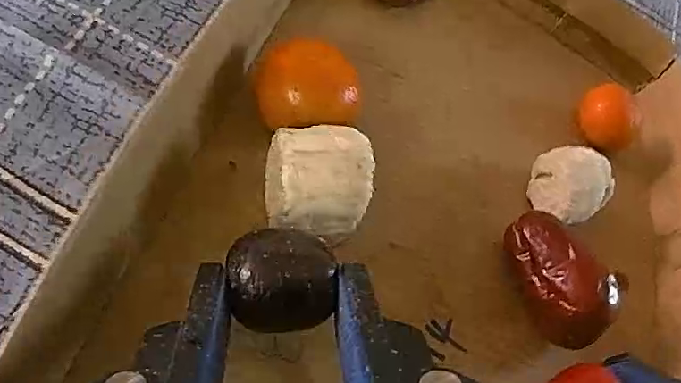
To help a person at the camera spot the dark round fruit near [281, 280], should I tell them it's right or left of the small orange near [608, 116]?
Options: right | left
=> left
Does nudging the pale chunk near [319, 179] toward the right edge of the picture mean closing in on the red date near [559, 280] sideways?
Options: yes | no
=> yes
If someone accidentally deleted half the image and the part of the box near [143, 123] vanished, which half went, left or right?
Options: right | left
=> left
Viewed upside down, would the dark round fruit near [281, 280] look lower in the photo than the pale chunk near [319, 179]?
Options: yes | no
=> no
